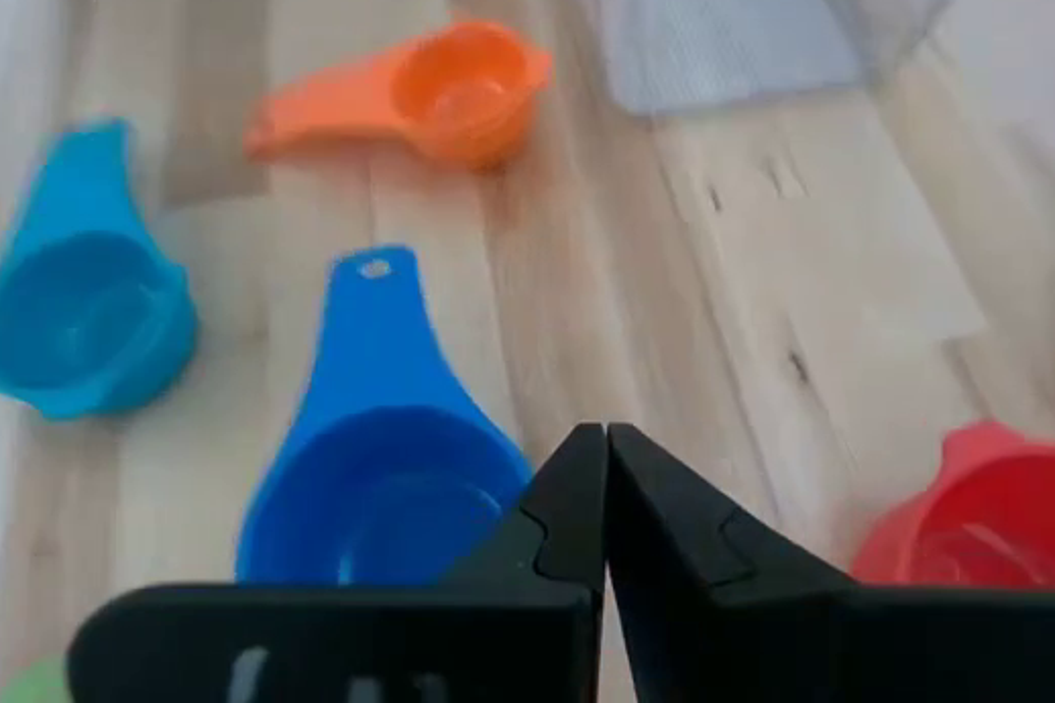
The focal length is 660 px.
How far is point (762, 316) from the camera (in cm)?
24.4
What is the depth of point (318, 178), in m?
0.280
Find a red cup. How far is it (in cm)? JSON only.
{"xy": [1035, 516], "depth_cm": 18.5}
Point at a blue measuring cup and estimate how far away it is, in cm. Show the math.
Location: (84, 314)
Opposite edges: (13, 236), (194, 320)
Apparent size = √((194 - 13)² + (320 - 236)²) = 200 px
True size ≈ 6.9 cm
Depth = focal length × true size / apparent size = 660 × 6.9 / 200 = 22.8 cm
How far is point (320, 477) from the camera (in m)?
0.190
